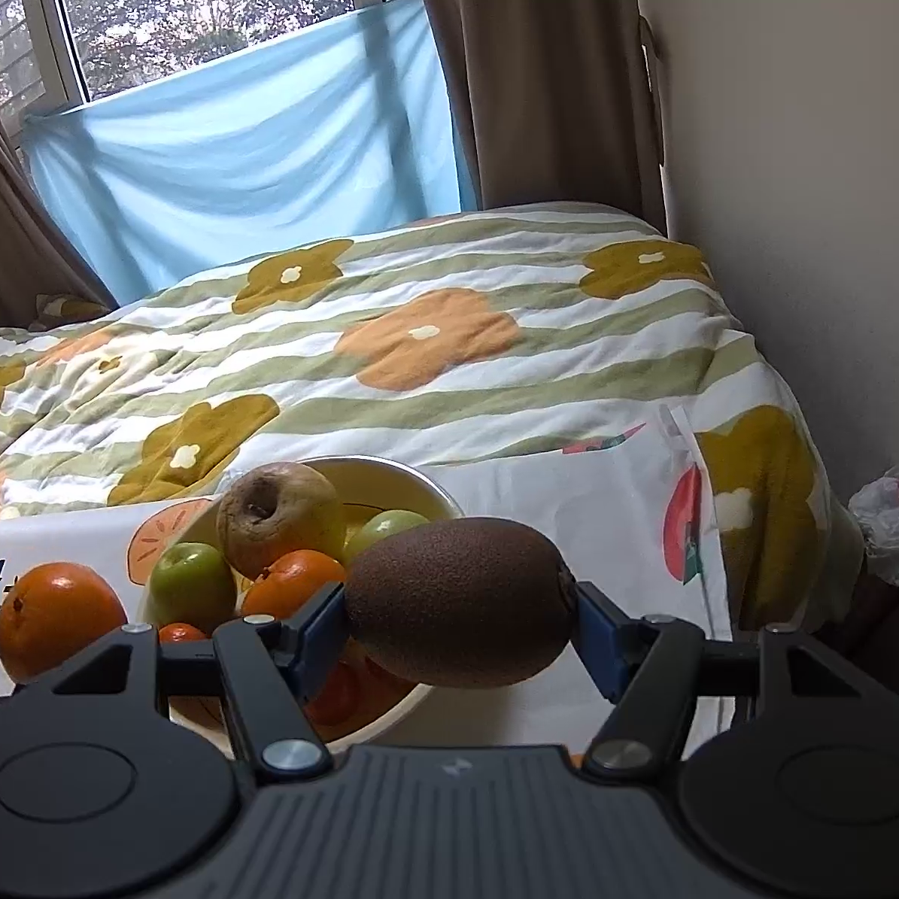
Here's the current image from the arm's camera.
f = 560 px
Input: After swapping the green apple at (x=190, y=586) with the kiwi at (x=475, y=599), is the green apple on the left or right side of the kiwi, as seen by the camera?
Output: Right.
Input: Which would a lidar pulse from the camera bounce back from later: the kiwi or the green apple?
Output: The green apple.
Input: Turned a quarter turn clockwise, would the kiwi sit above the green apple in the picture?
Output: No.
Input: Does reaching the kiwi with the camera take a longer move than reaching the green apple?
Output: No.
